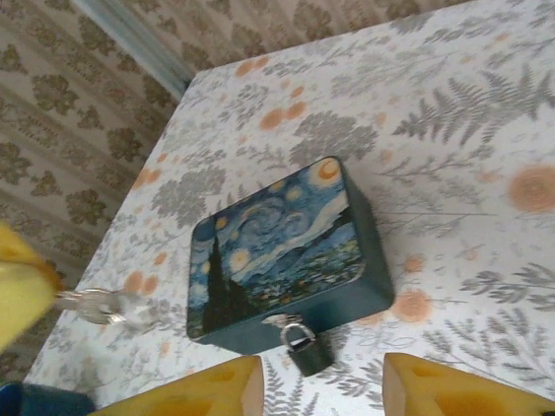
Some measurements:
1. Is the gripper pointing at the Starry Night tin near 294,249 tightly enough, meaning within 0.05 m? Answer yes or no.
No
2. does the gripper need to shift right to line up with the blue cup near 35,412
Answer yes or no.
No
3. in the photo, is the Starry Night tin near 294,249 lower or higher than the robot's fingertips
The Starry Night tin near 294,249 is higher in the photo.
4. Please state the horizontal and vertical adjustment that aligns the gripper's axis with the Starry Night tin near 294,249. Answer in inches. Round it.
Move the gripper 1 in to the left and 3 in down.
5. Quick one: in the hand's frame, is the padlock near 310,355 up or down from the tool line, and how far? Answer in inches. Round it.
In the gripper frame, the vertical correction needed to align with the padlock near 310,355 is 6 in down.
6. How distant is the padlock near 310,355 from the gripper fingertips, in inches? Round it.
9 in, roughly.
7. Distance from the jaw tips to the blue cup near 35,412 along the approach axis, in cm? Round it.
About 21 cm, forward only.
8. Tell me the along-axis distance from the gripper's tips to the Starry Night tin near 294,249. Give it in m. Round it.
0.21 m or so.
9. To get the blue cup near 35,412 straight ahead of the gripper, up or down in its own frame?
To aim directly at the blue cup near 35,412, the end effector must shift, in its own frame, down.
